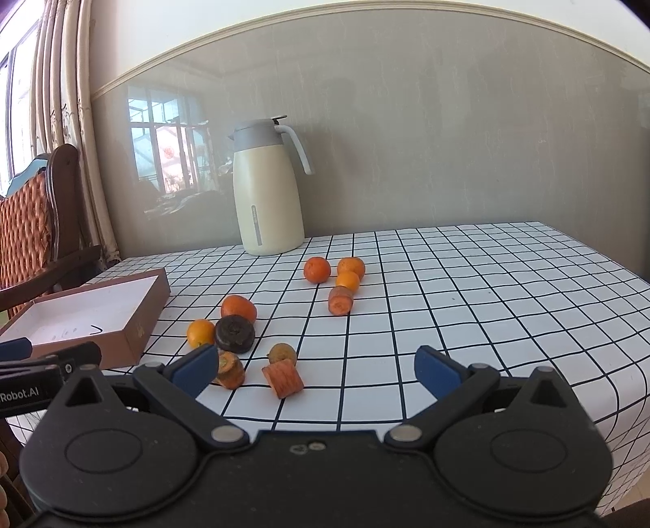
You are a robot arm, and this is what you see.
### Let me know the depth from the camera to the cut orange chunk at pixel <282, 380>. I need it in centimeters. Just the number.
22.3

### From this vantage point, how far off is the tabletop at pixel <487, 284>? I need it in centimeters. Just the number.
35.5

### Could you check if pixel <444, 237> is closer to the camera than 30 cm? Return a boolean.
False

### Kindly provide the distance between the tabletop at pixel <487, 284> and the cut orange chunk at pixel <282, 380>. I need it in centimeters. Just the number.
29.0

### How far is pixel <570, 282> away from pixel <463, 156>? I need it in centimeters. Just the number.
39.5

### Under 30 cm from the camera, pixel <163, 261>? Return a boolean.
False

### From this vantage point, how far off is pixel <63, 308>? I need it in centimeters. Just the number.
42.0

